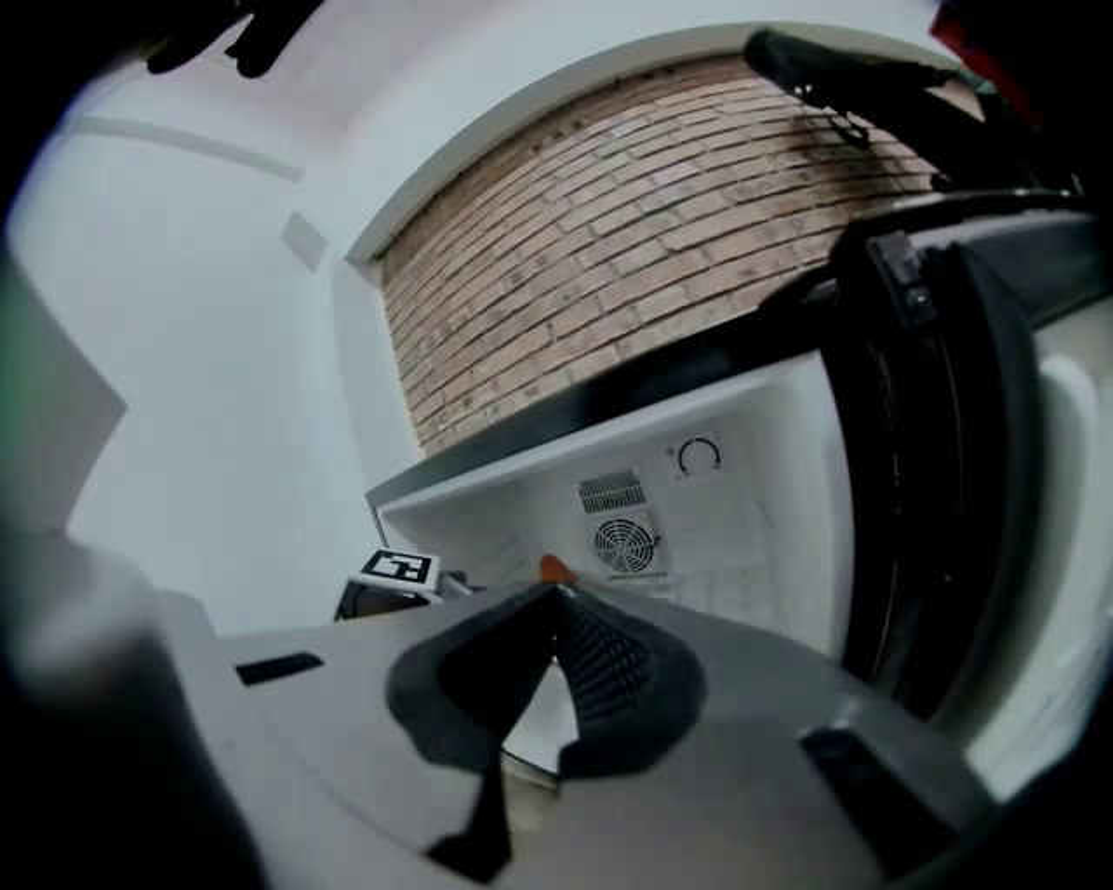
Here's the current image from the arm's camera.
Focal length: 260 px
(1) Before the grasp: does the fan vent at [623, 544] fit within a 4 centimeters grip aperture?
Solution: No.
